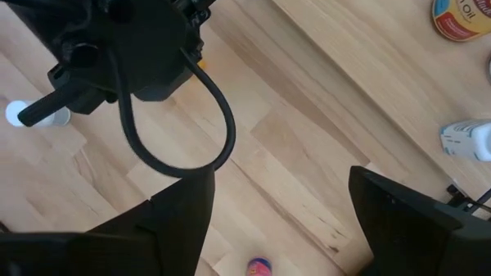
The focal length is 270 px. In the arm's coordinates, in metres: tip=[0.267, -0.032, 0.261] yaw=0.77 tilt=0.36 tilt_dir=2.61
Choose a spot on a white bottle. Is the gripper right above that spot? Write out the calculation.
White bottle: at (483, 140)
Where the gripper would land: (287, 140)
Gap right in the picture ≈ 0.193 m
Gap up in the picture ≈ 0.007 m
Picture right, in the arm's axes = (cos(yaw), sin(yaw)) = (cos(0.77), sin(0.77)) = (0.718, 0.696)
Picture up, in the arm's axes = (-sin(yaw), cos(yaw)) = (-0.696, 0.718)
Move = gap right × picture right + gap up × picture up = 0.193 × (0.718, 0.696) + 0.007 × (-0.696, 0.718) = (0.134, 0.139) m
New position = tip + move = (0.267, -0.032) + (0.134, 0.139) = (0.401, 0.107) m
Distance to move = √(0.134² + 0.139²) = 0.193 m
Lined up (within 0.02 m)? 0.193 ≥ 0.02, so no
